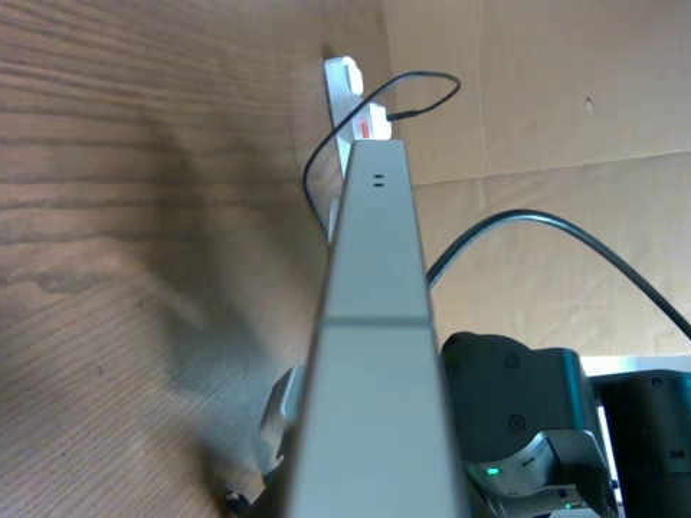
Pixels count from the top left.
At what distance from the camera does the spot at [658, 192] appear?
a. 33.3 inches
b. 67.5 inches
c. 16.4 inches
a

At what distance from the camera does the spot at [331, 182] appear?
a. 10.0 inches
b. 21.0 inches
b

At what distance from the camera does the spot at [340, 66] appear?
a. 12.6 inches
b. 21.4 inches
b

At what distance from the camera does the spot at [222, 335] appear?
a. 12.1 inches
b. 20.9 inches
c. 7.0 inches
a

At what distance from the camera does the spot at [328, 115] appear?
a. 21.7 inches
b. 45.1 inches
a

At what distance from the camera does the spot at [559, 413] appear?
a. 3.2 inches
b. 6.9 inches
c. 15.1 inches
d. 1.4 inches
b

